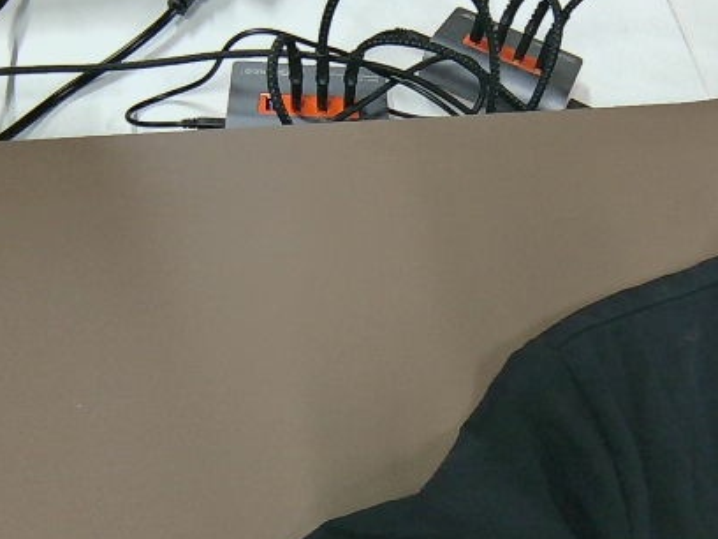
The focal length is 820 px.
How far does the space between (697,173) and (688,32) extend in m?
0.19

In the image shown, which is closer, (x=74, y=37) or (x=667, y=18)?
(x=74, y=37)

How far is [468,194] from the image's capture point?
38.9 centimetres

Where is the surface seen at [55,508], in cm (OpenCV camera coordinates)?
(-11.0, 8.7, 30.6)

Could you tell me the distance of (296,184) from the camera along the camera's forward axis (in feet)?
1.27

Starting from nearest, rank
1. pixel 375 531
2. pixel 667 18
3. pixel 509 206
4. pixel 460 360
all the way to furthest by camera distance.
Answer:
pixel 375 531
pixel 460 360
pixel 509 206
pixel 667 18

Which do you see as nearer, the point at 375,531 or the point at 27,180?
the point at 375,531

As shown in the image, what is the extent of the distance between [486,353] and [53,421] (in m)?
0.18

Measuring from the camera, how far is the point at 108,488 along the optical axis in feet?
1.02

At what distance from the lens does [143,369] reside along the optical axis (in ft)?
1.10

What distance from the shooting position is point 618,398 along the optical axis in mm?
333

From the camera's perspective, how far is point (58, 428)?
0.32 metres

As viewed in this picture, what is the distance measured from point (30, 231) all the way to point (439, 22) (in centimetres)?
29.1

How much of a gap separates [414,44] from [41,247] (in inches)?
8.00

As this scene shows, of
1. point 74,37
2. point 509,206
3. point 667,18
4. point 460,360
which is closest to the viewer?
point 460,360

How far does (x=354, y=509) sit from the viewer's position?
0.31 metres

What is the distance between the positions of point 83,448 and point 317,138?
0.18 meters

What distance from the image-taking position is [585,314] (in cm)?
35.3

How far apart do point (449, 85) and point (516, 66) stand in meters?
0.05

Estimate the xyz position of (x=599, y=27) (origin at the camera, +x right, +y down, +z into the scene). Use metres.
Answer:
(0.160, -0.162, 0.540)

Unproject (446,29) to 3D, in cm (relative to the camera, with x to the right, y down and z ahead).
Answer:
(5.3, -14.6, 49.8)

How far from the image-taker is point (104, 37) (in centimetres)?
50.1

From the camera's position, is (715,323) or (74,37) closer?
(715,323)
